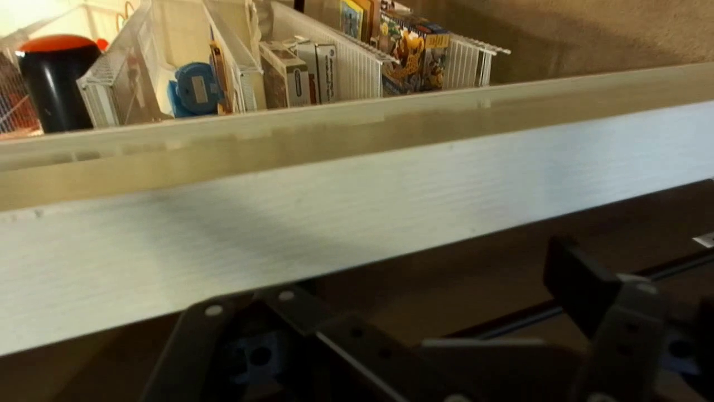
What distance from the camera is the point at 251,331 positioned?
0.112 m

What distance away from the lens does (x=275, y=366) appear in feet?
0.385

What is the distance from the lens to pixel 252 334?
11.2cm

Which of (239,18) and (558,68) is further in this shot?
(239,18)

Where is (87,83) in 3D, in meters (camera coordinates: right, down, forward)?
(-0.474, -0.209, 0.716)

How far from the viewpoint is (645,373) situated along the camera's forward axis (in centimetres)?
7.8

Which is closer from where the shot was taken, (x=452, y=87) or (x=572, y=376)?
(x=572, y=376)

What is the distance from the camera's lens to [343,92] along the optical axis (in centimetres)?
112.0

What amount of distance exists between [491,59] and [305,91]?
0.478 metres

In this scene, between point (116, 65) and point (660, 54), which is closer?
point (116, 65)

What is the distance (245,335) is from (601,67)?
1756mm

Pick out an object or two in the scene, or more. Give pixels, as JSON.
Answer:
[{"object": "pantry door", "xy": [390, 206]}]

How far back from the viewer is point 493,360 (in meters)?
0.092

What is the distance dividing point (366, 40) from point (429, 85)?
56.1 centimetres

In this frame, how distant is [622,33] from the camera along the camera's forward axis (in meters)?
1.407

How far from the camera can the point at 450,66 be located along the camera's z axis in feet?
3.797

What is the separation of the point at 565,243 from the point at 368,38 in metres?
1.652

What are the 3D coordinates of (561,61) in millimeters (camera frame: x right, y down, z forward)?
(827, -577, 1670)
